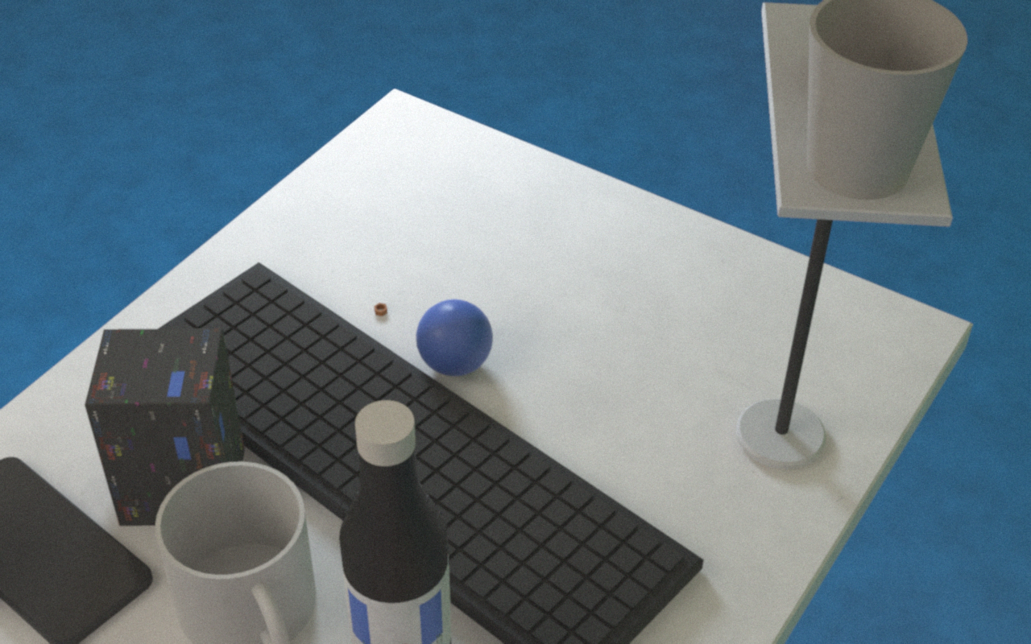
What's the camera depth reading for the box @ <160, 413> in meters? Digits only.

0.911

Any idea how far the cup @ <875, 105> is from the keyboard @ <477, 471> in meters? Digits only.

0.405

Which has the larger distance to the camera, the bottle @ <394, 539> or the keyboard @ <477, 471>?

keyboard

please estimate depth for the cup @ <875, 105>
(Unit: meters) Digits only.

0.730

